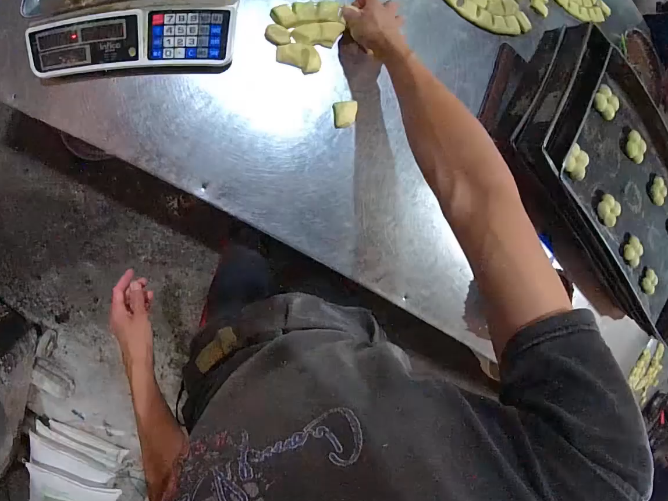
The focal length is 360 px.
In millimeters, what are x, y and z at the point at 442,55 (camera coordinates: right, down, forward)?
(198, -354, 556)

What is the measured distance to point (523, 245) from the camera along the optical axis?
0.841 feet

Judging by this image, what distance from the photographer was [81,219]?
1.247 m

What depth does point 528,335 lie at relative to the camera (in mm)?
215

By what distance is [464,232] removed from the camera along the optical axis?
0.992 ft

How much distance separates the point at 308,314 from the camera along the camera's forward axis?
49.0cm

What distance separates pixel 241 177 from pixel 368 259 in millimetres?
254

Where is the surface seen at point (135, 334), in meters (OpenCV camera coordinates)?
(-0.284, 0.116, 0.445)

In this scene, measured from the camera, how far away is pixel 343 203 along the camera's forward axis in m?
0.585

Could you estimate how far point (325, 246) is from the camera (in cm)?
59.7

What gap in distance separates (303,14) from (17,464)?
72.83 inches

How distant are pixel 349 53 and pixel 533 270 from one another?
449mm

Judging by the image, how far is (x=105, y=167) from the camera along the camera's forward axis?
4.075ft

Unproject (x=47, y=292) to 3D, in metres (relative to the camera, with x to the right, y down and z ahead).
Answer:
(-1.292, 0.152, 1.232)

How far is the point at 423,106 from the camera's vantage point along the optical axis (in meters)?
0.356

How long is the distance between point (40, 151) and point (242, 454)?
1662mm

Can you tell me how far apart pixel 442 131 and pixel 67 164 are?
1.534 metres
